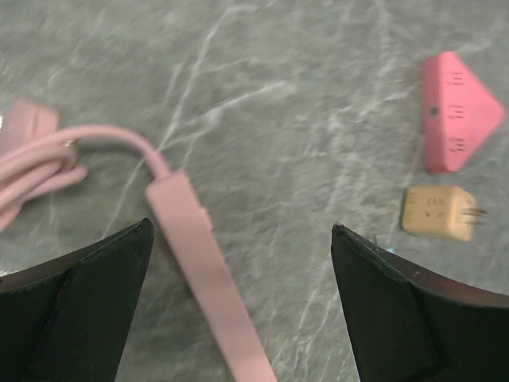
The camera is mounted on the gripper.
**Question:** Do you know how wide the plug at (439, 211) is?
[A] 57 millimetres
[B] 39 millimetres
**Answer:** A

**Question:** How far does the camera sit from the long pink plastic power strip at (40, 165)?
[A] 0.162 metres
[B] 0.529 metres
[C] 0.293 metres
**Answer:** A

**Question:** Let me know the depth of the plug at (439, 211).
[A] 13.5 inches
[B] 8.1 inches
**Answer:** A

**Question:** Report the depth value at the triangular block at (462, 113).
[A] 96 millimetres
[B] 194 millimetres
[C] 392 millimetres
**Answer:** C

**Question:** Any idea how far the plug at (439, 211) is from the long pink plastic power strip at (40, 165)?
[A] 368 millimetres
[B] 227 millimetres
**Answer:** A

